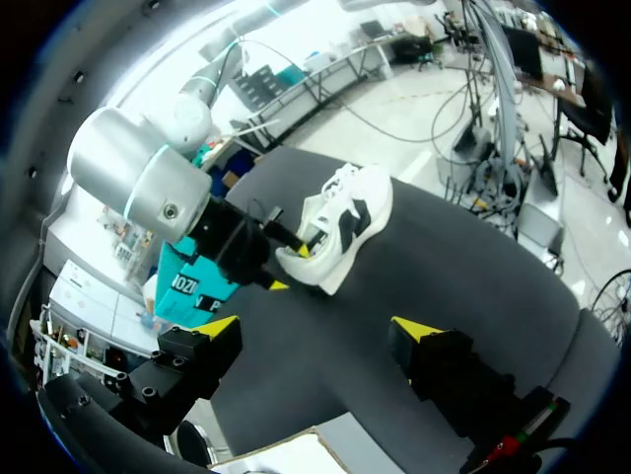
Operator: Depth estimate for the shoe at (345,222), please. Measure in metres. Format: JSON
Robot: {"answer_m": 0.341}
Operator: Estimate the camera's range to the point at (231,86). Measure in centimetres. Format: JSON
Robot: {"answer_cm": 202.6}
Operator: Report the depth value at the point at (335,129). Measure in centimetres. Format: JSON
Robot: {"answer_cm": 242.7}
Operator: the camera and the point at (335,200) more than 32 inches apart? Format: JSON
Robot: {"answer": false}
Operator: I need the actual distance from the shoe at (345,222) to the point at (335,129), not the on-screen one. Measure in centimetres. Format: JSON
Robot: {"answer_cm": 253.5}
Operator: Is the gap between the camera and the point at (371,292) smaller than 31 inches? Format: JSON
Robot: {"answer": true}
